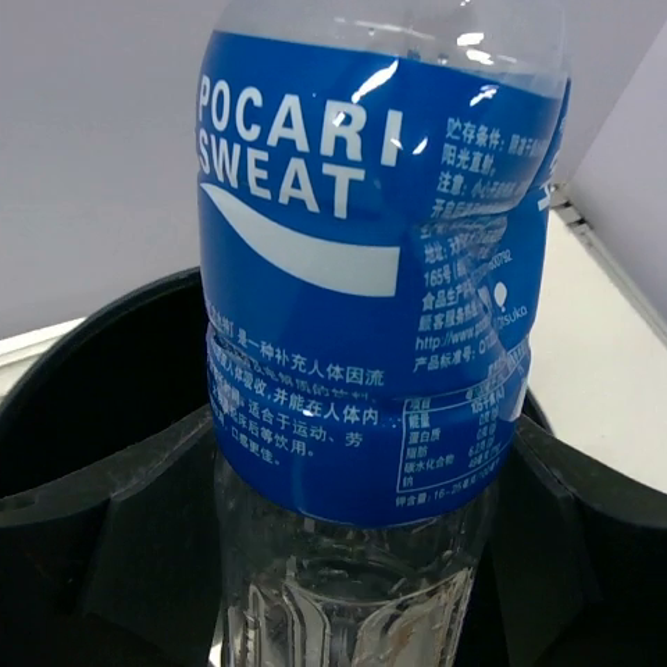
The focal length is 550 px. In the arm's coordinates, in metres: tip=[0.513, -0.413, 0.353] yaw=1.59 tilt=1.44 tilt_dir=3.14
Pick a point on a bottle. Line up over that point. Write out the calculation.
Bottle: at (363, 264)
Going straight down, the gripper lands at: (364, 403)
Offset right in the image ≈ -0.012 m
Offset up in the image ≈ -0.016 m, ignoring height (the point only appears above the landing spot because of the viewpoint)
Image right, in the arm's axes = (cos(yaw), sin(yaw)) = (cos(1.59), sin(1.59)) = (-0.019, 1.000)
Image up, in the arm's axes = (-sin(yaw), cos(yaw)) = (-1.000, -0.019)
Move = offset right × image right + offset up × image up = -0.012 × (-0.019, 1.000) + (-0.016) × (-1.000, -0.019) = (0.016, -0.012) m
New position = tip + move = (0.513, -0.413) + (0.016, -0.012) = (0.529, -0.425) m
Length of the move = √(0.016² + (-0.012)²) = 0.02000 m
Lined up already (within 0.02 m)? 0.02000 ≥ 0.02, so no
